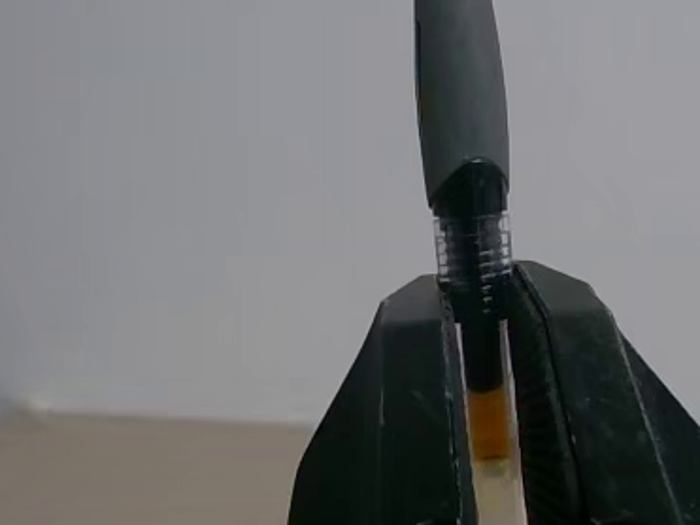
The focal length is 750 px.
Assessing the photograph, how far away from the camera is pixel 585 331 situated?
73 millimetres

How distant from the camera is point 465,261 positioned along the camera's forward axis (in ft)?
0.309

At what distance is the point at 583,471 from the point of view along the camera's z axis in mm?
60

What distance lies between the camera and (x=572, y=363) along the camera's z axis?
69 millimetres

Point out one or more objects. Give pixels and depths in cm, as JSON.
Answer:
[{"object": "pen", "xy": [461, 59], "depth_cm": 9.6}]

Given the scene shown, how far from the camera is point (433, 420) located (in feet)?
0.216

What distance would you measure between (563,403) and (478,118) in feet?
0.138

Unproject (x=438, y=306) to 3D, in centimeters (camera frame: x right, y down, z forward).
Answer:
(1.0, 0.5, 8.8)

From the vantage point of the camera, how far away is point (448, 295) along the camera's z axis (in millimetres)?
94

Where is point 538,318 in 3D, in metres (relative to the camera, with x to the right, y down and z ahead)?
(0.020, 0.006, 0.078)

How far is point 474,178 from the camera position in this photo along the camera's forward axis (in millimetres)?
93

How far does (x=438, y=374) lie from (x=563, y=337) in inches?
0.51

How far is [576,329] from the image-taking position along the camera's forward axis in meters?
0.074
